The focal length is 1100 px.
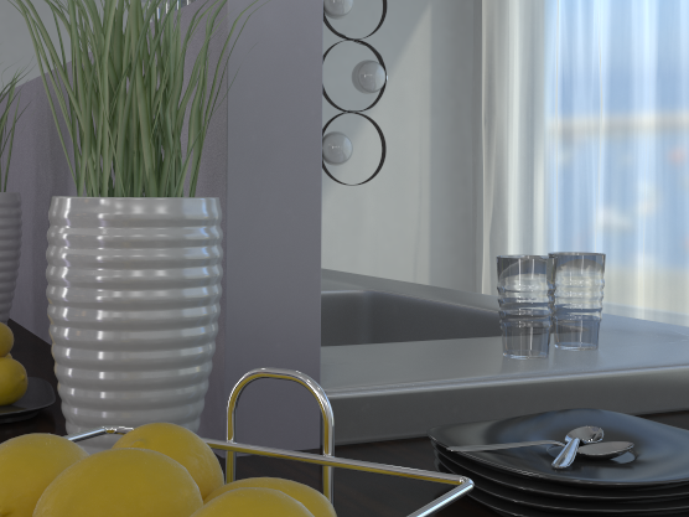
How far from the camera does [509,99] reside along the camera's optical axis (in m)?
5.74

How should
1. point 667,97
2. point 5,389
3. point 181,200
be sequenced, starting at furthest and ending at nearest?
1. point 667,97
2. point 5,389
3. point 181,200

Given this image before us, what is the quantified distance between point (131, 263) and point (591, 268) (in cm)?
69

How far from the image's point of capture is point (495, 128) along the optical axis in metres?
5.83

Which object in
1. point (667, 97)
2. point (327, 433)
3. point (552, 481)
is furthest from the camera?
point (667, 97)

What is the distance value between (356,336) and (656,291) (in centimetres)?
283

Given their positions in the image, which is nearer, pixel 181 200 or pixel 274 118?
pixel 181 200

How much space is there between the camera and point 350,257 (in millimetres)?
5867

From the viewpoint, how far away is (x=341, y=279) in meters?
2.43

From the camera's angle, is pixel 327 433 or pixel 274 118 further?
pixel 274 118

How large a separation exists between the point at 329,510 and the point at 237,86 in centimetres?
65

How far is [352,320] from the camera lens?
7.31ft

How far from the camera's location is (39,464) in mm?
426

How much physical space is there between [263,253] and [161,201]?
0.64 feet

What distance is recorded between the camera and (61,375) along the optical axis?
0.91 metres

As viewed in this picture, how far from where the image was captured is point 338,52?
5.77 meters

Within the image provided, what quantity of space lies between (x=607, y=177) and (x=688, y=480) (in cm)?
429

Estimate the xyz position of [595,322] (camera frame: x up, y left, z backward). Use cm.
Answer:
(-8, -31, -138)

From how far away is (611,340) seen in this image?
1478 millimetres

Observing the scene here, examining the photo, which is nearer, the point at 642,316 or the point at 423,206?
the point at 642,316

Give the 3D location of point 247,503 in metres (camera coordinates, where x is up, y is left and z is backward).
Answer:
(-0.07, 0.03, -0.34)

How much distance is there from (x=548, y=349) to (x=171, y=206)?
23.4 inches

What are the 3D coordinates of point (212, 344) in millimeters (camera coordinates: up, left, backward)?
(-72, 112, -940)
